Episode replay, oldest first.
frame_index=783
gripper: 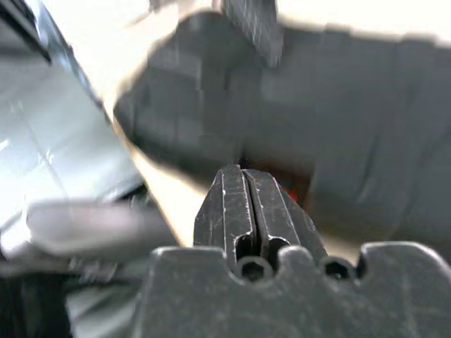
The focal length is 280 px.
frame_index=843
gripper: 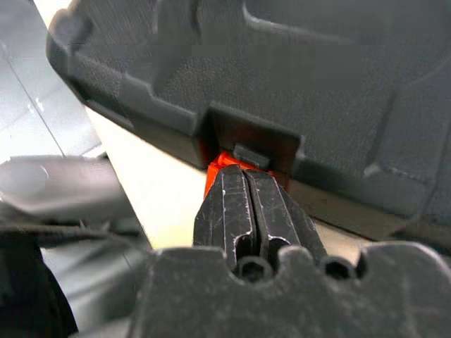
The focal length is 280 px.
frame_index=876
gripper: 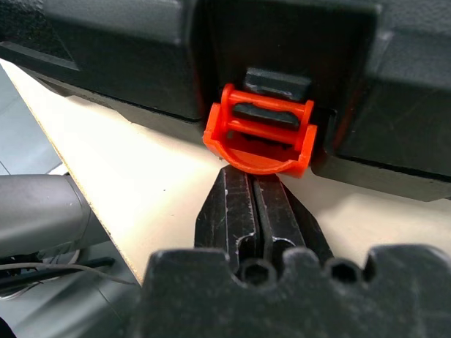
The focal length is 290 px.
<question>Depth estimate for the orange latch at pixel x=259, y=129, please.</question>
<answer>76 mm</answer>
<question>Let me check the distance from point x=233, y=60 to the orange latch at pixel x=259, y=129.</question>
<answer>19 mm</answer>
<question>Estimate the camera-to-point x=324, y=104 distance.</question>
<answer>68 mm</answer>
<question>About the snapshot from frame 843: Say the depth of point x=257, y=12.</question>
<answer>119 mm</answer>
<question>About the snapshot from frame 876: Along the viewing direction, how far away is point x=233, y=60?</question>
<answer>66 mm</answer>
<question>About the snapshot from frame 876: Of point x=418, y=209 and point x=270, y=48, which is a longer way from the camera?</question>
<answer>Point x=418, y=209</answer>
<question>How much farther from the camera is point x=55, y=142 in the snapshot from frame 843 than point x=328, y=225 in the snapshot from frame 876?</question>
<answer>953 mm</answer>
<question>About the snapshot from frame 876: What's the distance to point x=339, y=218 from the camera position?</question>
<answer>102 mm</answer>
